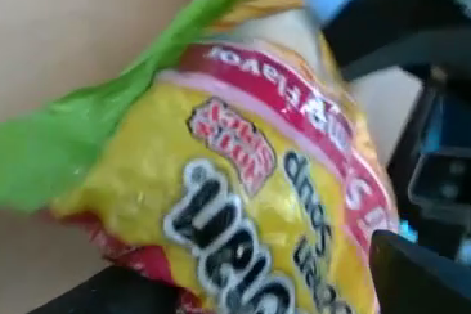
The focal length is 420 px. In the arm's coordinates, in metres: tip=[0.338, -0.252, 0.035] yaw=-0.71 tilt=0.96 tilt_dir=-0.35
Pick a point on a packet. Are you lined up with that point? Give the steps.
Packet: pixel (254, 251)
Going straight down, the gripper lands at: (275, 245)
Offset right in the image: about -0.024 m
Offset up in the image: about 0.005 m
Image right, in the arm's axes = (cos(yaw), sin(yaw)) = (cos(-0.71), sin(-0.71)) = (0.758, -0.652)
Image up, in the arm's axes = (-sin(yaw), cos(yaw)) = (0.652, 0.758)
Move = offset right * image right + offset up * image up = -0.024 * (0.758, -0.652) + 0.005 * (0.652, 0.758) = (-0.015, 0.019) m
New position = tip + move = (0.338, -0.252) + (-0.015, 0.019) = (0.323, -0.233) m
Distance to move = sqrt((-0.015)^2 + 0.019^2) = 0.024 m
Lined up (within 0.02 m)? 0.024 >= 0.02, so no
